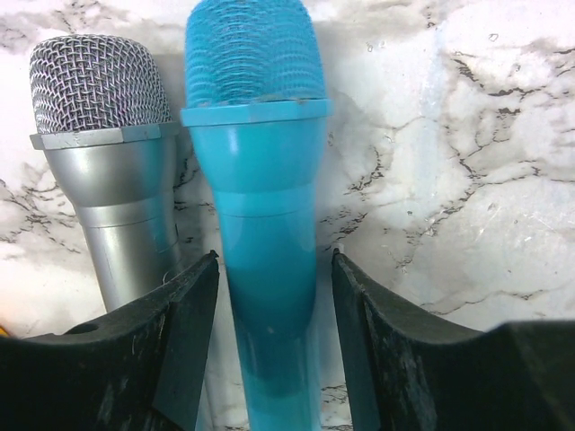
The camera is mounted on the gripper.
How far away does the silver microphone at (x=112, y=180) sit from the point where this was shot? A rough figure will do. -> About 12cm
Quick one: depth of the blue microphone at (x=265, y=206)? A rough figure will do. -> About 11cm
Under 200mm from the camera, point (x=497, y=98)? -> Yes
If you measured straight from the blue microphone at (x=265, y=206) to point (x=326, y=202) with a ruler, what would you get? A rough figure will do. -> About 4cm
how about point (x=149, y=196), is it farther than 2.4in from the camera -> Yes
